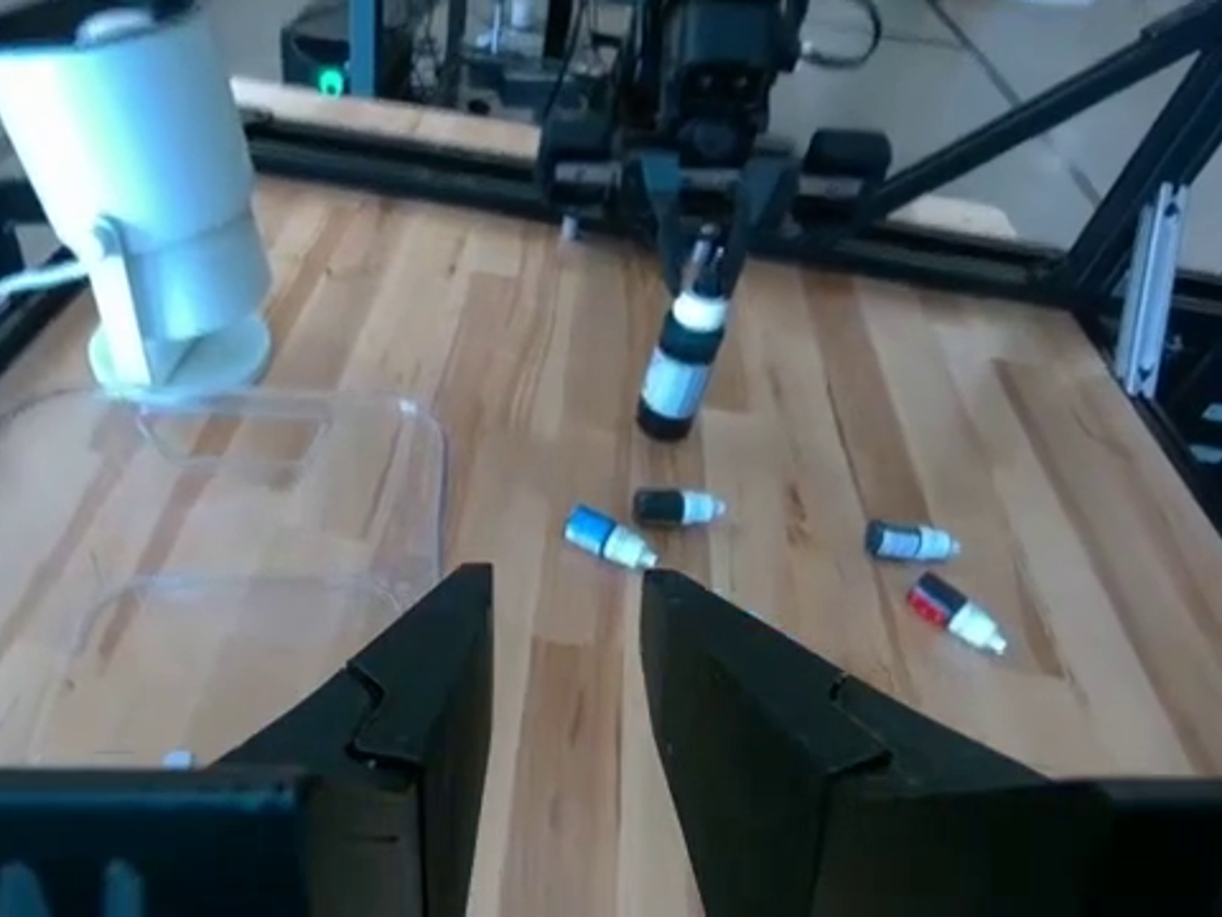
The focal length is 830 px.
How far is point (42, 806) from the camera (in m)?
0.034
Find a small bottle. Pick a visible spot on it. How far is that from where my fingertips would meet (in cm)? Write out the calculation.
Where the fingertips would meet: pixel (584, 610), depth ≈ 11.0 cm
Small bottle: pixel (663, 505), depth ≈ 44.0 cm
Ahead = object depth − fingertip depth = 44.0 − 11.0 = 33.0 cm
Right of the fingertips ≈ 7.3 cm
Down from the fingertips ≈ 0.2 cm
Distance = √(ahead² + right² + down²) = √(33.0² + 7.3² + 0.2²) = 33.8 cm
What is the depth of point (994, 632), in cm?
40.6
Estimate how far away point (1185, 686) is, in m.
0.411
